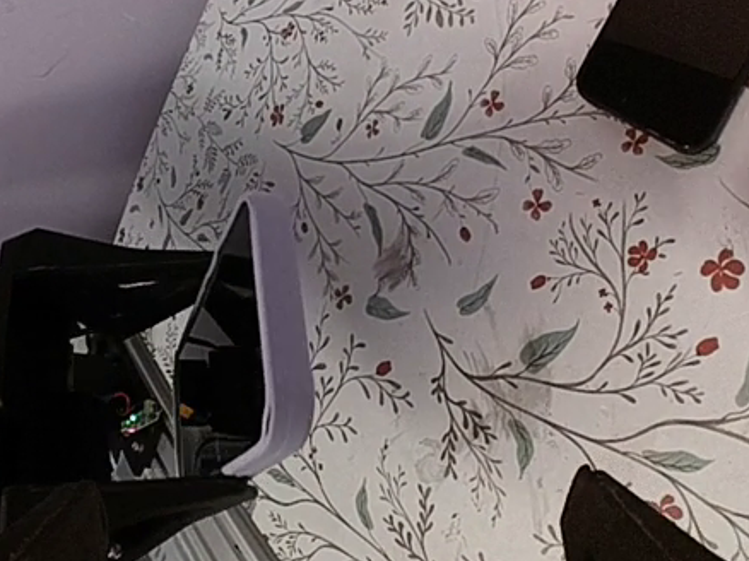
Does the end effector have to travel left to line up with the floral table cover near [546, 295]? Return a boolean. False
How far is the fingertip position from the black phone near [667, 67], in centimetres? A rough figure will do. 22 cm.
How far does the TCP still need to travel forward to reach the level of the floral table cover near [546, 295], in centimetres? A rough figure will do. 14 cm.
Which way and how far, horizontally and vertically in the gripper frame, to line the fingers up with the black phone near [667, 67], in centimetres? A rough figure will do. Right 14 cm; up 6 cm.
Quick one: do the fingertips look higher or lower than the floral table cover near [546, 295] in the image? Lower.
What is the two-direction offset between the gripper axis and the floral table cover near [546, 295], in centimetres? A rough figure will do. Right 10 cm; down 5 cm.
